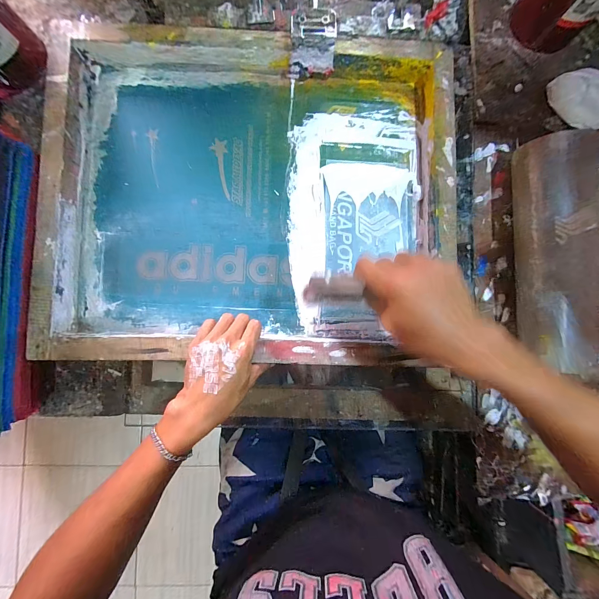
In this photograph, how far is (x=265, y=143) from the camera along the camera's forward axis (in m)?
0.418

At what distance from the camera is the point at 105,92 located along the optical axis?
41.5cm

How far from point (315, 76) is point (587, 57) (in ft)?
1.400

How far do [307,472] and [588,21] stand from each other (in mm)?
790

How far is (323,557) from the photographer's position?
384 millimetres

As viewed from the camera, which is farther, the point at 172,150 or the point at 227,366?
the point at 172,150

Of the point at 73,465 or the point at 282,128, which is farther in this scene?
the point at 73,465

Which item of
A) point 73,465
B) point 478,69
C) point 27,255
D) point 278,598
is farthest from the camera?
point 73,465

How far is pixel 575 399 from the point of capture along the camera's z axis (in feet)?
0.763

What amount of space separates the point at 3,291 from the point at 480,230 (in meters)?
0.657

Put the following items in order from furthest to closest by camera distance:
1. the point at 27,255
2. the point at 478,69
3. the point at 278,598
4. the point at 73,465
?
the point at 73,465 > the point at 478,69 > the point at 27,255 > the point at 278,598

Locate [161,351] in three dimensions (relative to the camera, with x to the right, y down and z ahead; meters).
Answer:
(-0.179, 0.068, 0.362)

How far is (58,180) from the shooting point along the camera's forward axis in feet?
1.227

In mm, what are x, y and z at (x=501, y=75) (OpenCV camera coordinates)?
(309, -342, 426)

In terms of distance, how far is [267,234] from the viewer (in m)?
0.413

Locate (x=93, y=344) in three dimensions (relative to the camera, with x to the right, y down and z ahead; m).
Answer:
(-0.266, 0.058, 0.362)

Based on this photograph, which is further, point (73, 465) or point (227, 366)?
point (73, 465)

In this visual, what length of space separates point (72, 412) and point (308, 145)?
517 mm

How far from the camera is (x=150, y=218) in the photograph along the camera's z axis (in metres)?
0.413

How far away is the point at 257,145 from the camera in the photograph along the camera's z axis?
41.8 cm

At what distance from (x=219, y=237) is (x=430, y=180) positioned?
311mm

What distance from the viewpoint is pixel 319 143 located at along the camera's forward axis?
1.367ft

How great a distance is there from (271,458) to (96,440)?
0.910 metres
